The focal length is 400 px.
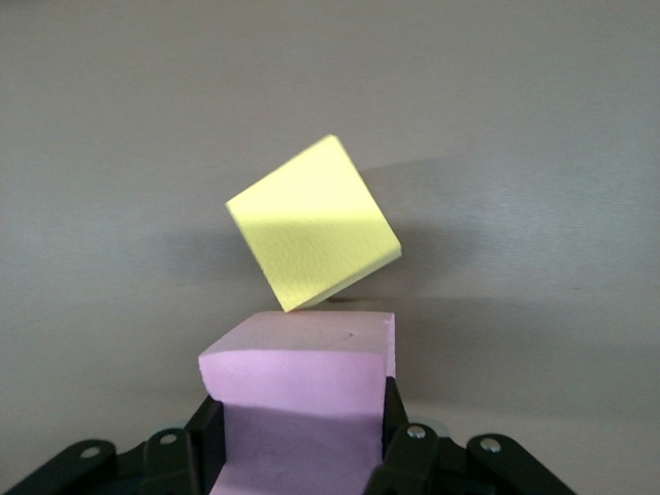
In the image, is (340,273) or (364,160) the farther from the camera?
(364,160)

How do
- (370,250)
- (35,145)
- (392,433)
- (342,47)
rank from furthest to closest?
(35,145) > (342,47) > (370,250) > (392,433)

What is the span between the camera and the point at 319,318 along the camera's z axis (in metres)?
0.175

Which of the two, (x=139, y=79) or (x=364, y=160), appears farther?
(x=139, y=79)

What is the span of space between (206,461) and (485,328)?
0.166m

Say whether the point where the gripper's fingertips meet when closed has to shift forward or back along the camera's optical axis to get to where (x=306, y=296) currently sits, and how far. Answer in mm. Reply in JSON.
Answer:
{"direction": "forward", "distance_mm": 24}

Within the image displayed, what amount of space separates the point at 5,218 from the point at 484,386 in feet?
1.162

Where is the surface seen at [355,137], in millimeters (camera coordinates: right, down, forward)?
(14, -67, 240)

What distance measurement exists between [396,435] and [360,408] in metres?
0.016

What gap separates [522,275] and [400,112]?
0.117 meters

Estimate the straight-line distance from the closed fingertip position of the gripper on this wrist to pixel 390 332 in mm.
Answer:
43

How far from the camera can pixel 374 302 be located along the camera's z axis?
240mm

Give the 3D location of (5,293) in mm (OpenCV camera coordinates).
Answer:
(-246, 33, 298)

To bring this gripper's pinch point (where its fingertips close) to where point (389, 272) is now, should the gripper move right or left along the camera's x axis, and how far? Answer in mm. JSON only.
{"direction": "right", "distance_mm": 45}

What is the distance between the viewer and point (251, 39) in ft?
0.829

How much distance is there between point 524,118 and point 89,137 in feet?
0.935

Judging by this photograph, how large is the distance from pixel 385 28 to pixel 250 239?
0.152 metres

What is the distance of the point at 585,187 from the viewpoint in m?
0.215

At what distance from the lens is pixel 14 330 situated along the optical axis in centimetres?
29.7

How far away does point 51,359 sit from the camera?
0.291 meters

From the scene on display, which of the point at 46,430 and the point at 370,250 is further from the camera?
the point at 46,430

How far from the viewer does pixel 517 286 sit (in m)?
0.223

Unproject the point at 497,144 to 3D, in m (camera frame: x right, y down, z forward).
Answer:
(0.093, -0.059, 0.224)

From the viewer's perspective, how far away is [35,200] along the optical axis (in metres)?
0.290

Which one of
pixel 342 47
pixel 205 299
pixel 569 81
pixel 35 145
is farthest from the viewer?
pixel 35 145

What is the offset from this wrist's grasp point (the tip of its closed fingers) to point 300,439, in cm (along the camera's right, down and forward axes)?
(0.1, 0.2, -3.6)

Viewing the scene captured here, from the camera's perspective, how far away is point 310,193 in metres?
0.185
